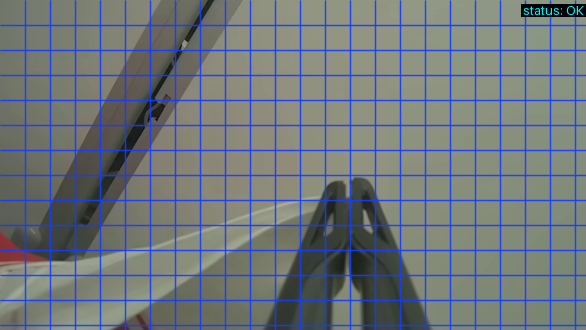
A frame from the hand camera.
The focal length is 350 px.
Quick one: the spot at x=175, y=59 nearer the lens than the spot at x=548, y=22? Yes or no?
No
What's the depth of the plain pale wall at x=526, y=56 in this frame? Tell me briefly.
0.301 m or so.
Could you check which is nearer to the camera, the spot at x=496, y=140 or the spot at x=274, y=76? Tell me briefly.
The spot at x=496, y=140, by the look of it.
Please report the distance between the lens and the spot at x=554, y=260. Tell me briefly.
Depth: 0.324 m.
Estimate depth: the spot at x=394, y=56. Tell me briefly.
I'd say 0.341 m.
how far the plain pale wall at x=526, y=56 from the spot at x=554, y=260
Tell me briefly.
Somewhere around 0.212 m.
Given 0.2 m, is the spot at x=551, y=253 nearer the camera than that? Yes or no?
No
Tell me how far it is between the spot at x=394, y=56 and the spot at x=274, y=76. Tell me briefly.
Just about 0.132 m.
